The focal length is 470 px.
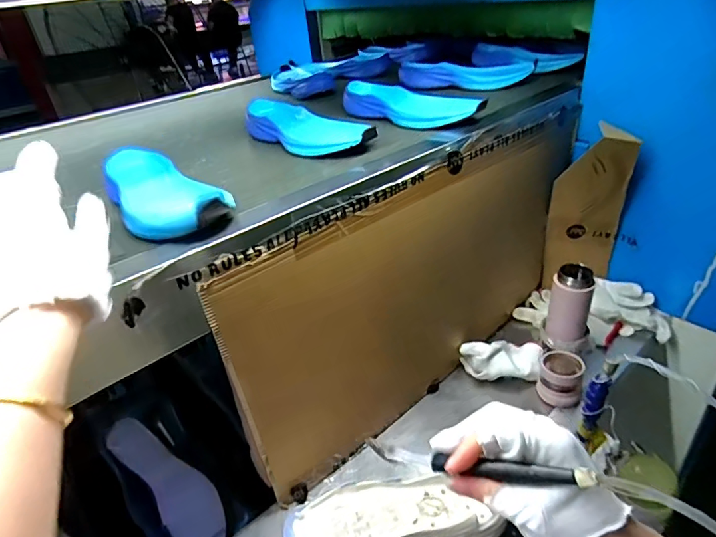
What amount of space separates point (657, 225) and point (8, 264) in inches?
40.03

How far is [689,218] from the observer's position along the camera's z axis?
86.9 cm

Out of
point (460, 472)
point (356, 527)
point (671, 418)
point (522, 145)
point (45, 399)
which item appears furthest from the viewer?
point (671, 418)

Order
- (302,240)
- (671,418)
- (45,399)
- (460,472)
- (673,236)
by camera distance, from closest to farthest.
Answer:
1. (45,399)
2. (460,472)
3. (302,240)
4. (673,236)
5. (671,418)

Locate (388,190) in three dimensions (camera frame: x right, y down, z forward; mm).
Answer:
(38, -99, 597)

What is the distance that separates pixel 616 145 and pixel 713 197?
8.09 inches

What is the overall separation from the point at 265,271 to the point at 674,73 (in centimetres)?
73.1

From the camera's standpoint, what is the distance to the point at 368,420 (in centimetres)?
73.8

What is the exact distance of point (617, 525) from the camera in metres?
0.291

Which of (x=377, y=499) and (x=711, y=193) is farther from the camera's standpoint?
(x=711, y=193)

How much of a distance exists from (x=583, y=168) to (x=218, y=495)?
81.5 centimetres

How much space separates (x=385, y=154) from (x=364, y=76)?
595mm

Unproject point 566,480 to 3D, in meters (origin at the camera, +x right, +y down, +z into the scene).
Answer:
(0.132, 0.134, 0.298)

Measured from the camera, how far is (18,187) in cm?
35.8

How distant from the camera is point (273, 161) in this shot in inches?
26.53

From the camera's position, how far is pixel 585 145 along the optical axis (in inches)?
35.50

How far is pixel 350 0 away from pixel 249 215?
1.011m

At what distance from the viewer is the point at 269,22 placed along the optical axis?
1434 mm

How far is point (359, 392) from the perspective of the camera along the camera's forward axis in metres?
0.719

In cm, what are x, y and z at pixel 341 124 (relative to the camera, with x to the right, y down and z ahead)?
(-2.4, -20.4, 66.8)

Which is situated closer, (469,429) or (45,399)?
(45,399)

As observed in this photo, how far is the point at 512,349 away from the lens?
0.883 metres

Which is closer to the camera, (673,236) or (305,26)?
(673,236)
